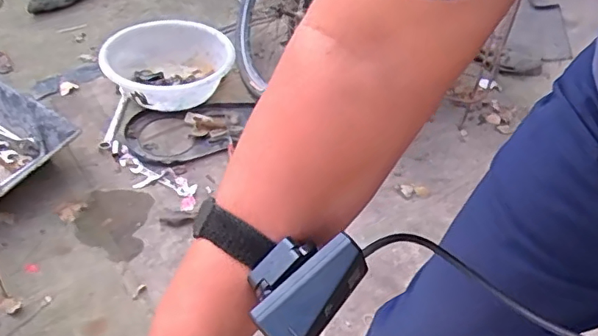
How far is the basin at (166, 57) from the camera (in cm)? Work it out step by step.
Edges: (97, 61), (235, 61)
Real span ≈ 36.9 cm
Span in the image = 235 - 97 = 138 px
Focal length ≈ 530 px
Depth = focal length × real span / span in the image = 530 × 36.9 / 138 = 141.7 cm
